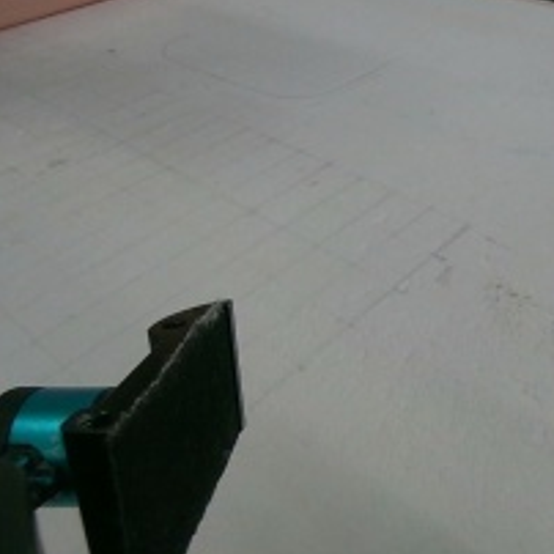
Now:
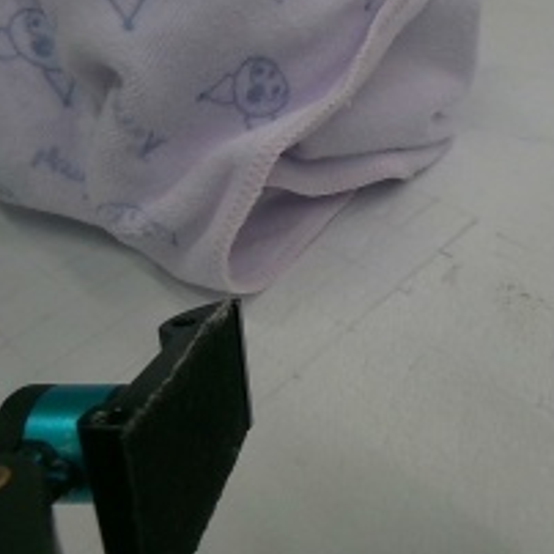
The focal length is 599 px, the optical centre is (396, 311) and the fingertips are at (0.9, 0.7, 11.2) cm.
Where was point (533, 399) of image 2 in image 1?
[519, 386]
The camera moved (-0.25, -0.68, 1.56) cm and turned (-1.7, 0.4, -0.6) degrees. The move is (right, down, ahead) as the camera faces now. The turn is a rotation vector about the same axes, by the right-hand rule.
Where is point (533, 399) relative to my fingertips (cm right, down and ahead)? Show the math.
Match in image 1: (519, 386)
Lens distortion: small
Corrected for the turn = (519, 386) rotated by (1.7, -0.4, 0.6) degrees = (514, 369)
Shift in y = 369 − 399 = -30 px
Pixels from centre = 369 − 311 = 58 px
Depth = (focal length × move down − pixels from centre × move ahead) ÷ shift = (599 × (-0.68) − 58 × 1.56) ÷ (-30) = (-407.32 − 90.48) ÷ (-30) = -497.8 ÷ (-30) = 16.6 cm
Right of the camera = (x − centre x) × depth ÷ focal length = (533 − 396) × 16.6 ÷ 599 = 3.8 cm
Down from the camera = (y − centre y) × depth ÷ focal length = (399 − 311) × 16.6 ÷ 599 = 2.4 cm
From the fingertips = (right, down, depth) − fingertips = (3.8, 2.4, 16.6) − (0.9, 0.7, 11.2) = (2.9, 1.7, 5.4) cm
Between the fingers? no
